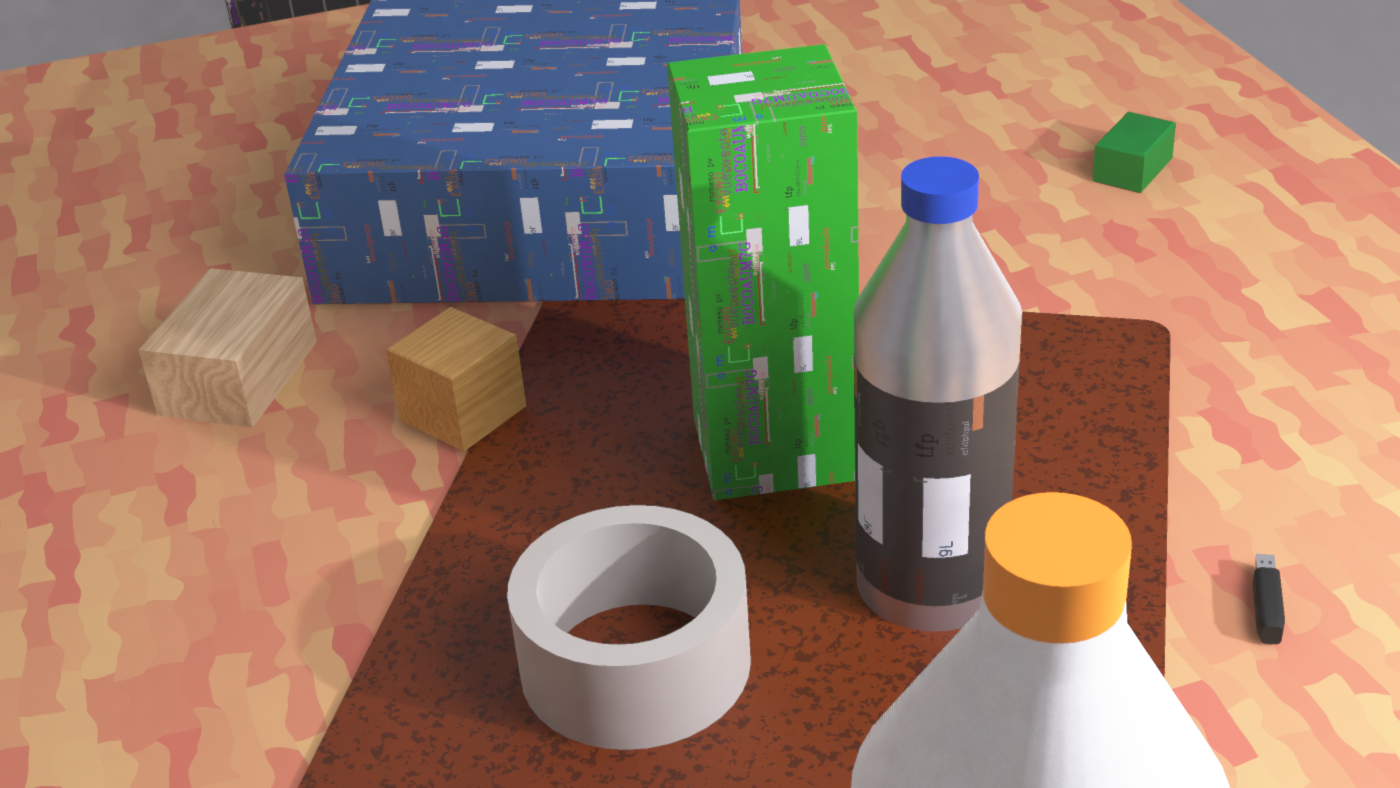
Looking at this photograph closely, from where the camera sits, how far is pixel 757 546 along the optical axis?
0.861 m

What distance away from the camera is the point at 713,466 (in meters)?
0.877

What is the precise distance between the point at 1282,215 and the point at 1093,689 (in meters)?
0.753

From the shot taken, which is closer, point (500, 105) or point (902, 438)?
point (902, 438)

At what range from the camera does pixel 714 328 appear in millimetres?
831

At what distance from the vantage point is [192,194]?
1.173m

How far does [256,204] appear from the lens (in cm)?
115.8

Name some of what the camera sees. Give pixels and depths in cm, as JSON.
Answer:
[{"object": "block", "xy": [229, 347], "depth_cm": 95.1}, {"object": "plug", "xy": [1268, 600], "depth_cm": 79.6}]

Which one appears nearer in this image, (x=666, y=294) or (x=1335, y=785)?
(x=1335, y=785)

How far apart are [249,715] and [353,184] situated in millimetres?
329

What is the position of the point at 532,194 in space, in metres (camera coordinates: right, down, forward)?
(-0.091, -0.108, 1.001)

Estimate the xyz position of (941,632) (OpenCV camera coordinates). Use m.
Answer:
(0.106, 0.105, 0.808)

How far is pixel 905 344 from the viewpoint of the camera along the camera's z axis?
2.381 ft

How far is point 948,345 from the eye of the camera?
0.722 metres

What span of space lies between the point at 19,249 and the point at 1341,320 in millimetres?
776

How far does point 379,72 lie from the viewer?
109.8 cm

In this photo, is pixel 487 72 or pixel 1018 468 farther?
pixel 487 72

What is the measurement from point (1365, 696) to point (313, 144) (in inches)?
24.35
